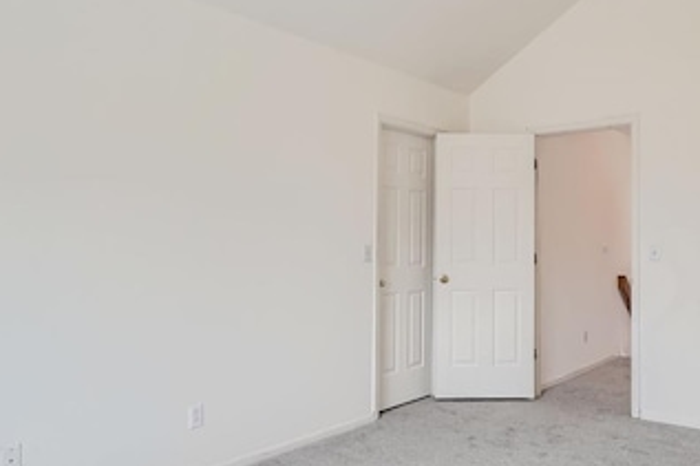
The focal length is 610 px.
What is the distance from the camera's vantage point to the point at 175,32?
121 inches

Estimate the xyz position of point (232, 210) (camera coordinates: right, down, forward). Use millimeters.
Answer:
(-565, -112, 3280)

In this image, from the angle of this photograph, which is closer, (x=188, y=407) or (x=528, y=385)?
(x=188, y=407)

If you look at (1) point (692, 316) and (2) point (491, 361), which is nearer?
(1) point (692, 316)

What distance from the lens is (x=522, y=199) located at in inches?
172

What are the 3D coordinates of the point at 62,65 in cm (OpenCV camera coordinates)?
(-113, -68, 274)

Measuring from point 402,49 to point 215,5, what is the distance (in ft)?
4.21

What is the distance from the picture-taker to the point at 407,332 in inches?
174

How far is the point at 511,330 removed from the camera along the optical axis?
4385mm

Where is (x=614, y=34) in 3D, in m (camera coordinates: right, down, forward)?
(1.81, -1.35, 3.93)

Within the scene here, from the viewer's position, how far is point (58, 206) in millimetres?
2732

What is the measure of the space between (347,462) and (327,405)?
1.74ft

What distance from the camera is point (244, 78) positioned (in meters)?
3.34

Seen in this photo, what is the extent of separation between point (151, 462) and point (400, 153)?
2.51 m

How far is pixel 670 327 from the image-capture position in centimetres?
364

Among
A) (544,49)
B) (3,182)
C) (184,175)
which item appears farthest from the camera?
(544,49)

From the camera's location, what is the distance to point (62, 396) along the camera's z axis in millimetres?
2733

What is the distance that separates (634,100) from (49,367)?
358 centimetres

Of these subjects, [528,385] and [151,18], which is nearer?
[151,18]

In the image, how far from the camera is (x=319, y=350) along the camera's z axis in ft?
12.1

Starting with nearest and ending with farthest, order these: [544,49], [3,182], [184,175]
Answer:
[3,182]
[184,175]
[544,49]

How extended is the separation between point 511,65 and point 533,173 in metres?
0.85

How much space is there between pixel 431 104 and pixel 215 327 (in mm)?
2293
